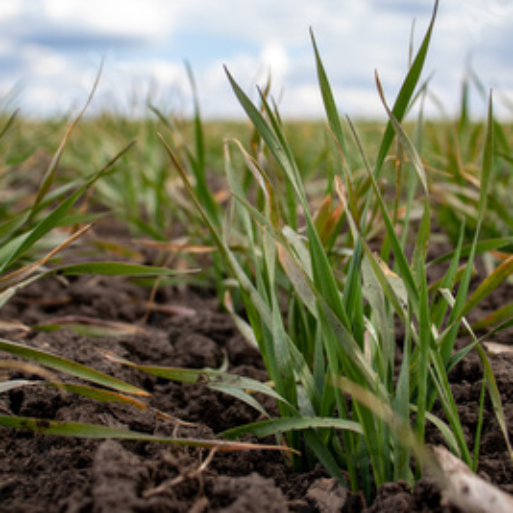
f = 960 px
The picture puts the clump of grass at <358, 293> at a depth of 361 mm.
